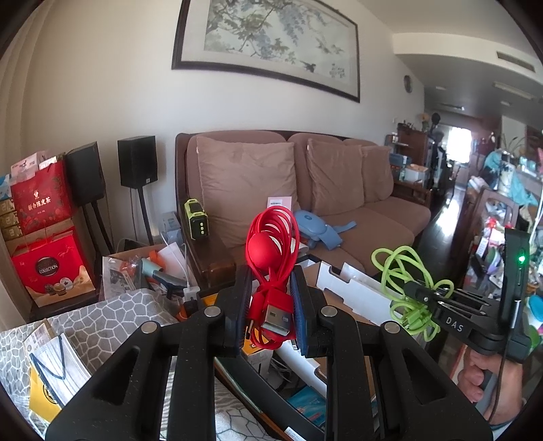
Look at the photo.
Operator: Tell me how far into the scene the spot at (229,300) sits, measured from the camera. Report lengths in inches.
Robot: roughly 3.4 in
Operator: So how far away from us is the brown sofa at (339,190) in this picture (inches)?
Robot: roughly 51.8 in
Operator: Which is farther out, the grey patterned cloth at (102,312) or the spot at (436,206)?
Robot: the spot at (436,206)
